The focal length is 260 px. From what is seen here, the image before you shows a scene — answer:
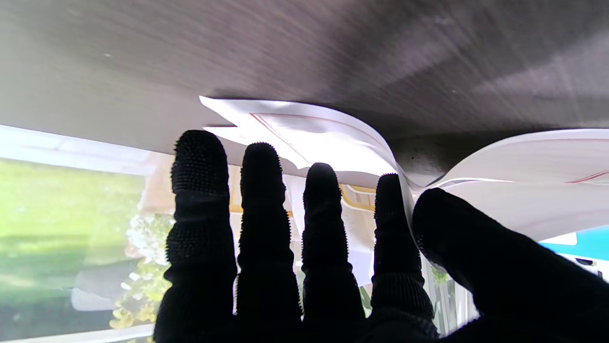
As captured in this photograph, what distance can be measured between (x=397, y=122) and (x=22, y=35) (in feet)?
0.414

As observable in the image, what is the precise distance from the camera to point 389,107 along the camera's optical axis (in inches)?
3.67

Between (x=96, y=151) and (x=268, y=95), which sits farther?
(x=96, y=151)

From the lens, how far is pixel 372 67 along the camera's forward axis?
6.9 centimetres

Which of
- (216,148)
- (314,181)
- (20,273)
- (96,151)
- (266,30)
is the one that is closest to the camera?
(266,30)

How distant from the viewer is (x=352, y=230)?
1.856 ft

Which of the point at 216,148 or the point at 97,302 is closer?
the point at 216,148

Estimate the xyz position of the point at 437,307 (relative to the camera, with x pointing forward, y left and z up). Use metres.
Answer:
(0.790, -0.388, -0.422)

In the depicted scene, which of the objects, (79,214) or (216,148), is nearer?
(216,148)

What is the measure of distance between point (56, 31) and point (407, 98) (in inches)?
4.09

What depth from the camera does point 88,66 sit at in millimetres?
92

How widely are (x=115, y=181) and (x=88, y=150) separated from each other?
0.158 feet

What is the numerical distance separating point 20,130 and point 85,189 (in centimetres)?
8.9

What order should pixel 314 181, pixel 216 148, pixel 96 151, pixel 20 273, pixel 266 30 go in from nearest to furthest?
pixel 266 30 → pixel 216 148 → pixel 314 181 → pixel 20 273 → pixel 96 151

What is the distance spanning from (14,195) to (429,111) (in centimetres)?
40.3

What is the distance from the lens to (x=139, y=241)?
326mm

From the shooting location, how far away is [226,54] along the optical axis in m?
0.070

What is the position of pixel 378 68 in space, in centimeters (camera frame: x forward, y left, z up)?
(6.9, -1.8, 2.6)

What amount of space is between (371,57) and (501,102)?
0.046m

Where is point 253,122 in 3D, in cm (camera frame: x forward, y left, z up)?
(12.3, 2.7, 2.2)

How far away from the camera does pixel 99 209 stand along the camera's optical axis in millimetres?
310

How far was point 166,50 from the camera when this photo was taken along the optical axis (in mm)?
73

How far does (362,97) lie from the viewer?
88 millimetres
